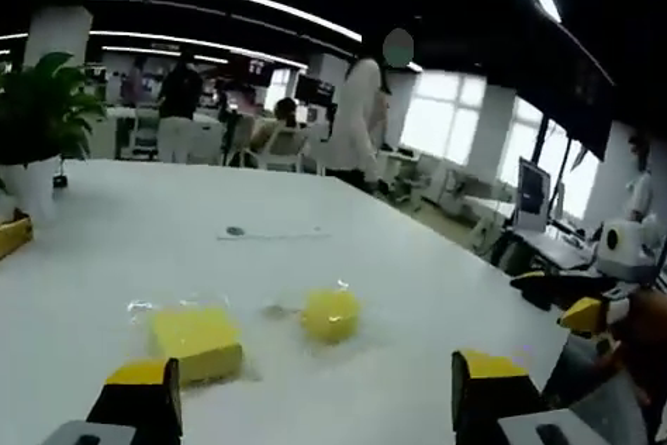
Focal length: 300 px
Where in the image can you see the rounder block? (x=327, y=311)
Locate the square block and estimate the distance from the camera (cm). (x=194, y=341), 26.0 cm
